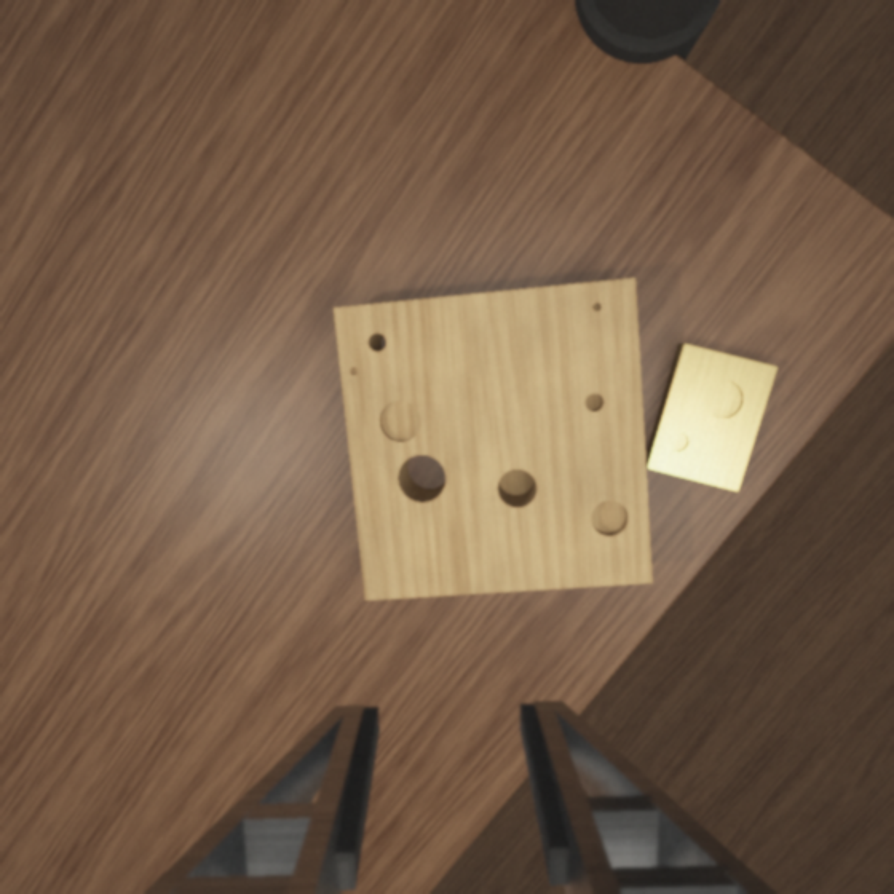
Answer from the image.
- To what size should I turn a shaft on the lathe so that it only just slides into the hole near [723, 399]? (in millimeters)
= 25
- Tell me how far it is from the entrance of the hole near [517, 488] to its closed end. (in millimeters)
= 42
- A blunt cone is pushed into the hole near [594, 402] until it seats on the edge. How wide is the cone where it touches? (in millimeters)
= 12
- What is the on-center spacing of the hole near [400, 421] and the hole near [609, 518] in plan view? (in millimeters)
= 145
